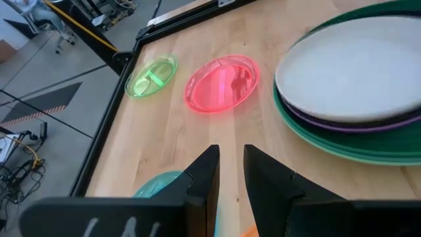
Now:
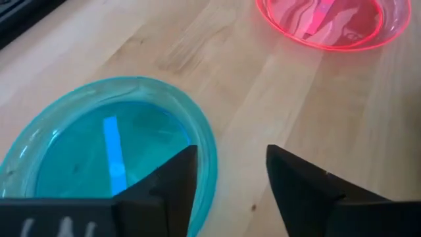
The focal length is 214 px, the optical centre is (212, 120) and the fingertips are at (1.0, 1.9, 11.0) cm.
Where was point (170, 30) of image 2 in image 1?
[156, 145]
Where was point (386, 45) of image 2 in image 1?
[257, 84]
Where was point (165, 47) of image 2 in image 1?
[159, 155]
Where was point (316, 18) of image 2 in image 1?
[222, 93]
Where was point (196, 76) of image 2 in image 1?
[181, 158]
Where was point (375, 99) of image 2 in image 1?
[265, 115]
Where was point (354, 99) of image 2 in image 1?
[257, 121]
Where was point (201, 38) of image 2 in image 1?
[173, 138]
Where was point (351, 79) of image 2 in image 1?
[251, 113]
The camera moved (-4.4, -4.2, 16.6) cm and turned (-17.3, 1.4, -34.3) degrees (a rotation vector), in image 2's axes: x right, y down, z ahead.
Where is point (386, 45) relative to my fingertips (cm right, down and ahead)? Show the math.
Match in image 1: (257, 84)
Lens distortion: small
Without the rotation = (257, 84) rotated by (17.3, -1.4, 34.3) degrees = (288, 51)
Parallax in x = 288 - 386 = -98 px
Pixels from centre = 288 - 212 = 76 px
Depth = (focal length · move right - pixels from centre · move ahead) / parallax = (214 · (-4.4) - 76 · 16.6) / (-98) = (-941.6 - 1261.6) / (-98) = -2203.2 / (-98) = 22.5 cm
Right of the camera ≈ 18.6 cm
Down from the camera ≈ -8.0 cm
Offset = (right, down, depth) - fingertips = (18.6, -8.0, 22.5) - (1.0, 1.9, 11.0) = (17.6, -9.9, 11.5) cm
Between the fingers? no
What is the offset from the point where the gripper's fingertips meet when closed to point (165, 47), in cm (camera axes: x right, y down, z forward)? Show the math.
Match in image 1: (159, 155)
Lens distortion: small
Without the rotation = (159, 155) rotated by (17.3, -1.4, 34.3) degrees = (161, 55)
Parallax in y = 55 - 47 = 8 px, too small to triangulate
Depth by eye ≈ 22.7 cm
Right of the camera = (x - centre x) · depth / focal length = (165 - 212) · 22.7 / 214 = -5.0 cm
Down from the camera = (y - centre y) · depth / focal length = (47 - 120) · 22.7 / 214 = -7.7 cm
Offset = (right, down, depth) - fingertips = (-5.0, -7.7, 22.7) - (1.0, 1.9, 11.0) = (-6.0, -9.6, 11.7) cm
Between the fingers? no
